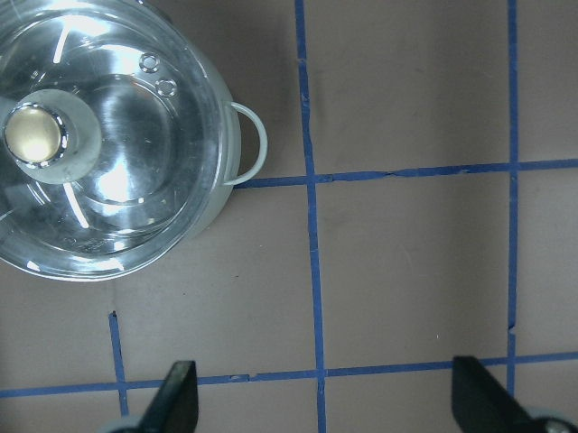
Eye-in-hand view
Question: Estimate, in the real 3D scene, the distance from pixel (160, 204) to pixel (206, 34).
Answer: 0.198 m.

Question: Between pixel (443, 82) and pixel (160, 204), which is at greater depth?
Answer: Pixel (443, 82).

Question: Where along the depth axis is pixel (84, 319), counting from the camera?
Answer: 0.503 m.

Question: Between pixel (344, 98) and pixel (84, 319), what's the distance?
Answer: 0.402 m.

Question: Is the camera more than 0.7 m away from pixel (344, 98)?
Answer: Nope.

